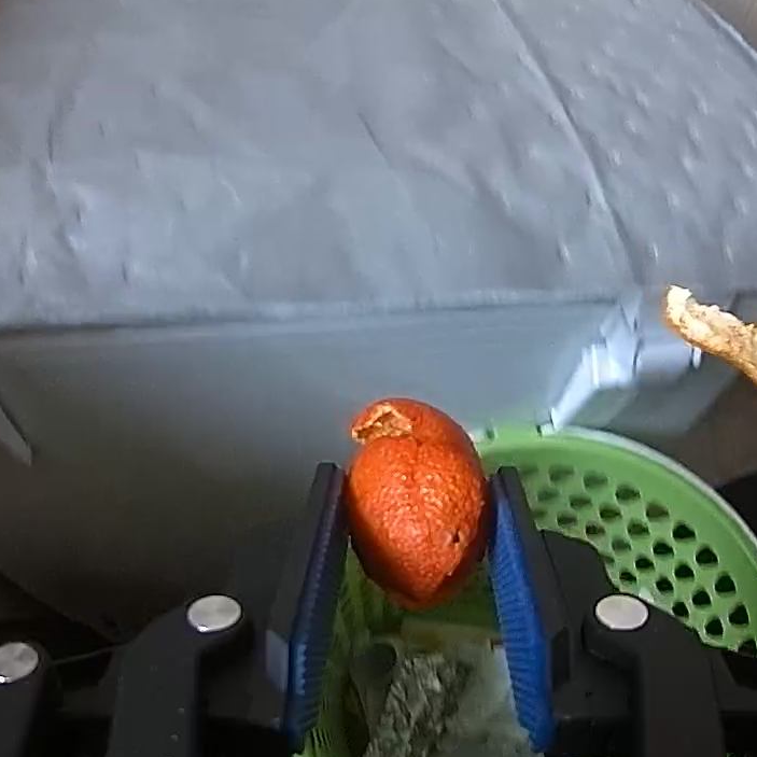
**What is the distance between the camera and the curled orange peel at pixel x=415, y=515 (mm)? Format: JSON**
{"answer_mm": 107}

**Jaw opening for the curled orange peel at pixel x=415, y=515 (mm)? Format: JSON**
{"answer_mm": 25}

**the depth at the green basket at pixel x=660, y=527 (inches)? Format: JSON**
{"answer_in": 14.5}

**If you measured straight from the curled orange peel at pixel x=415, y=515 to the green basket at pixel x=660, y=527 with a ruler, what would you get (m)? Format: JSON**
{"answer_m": 0.314}

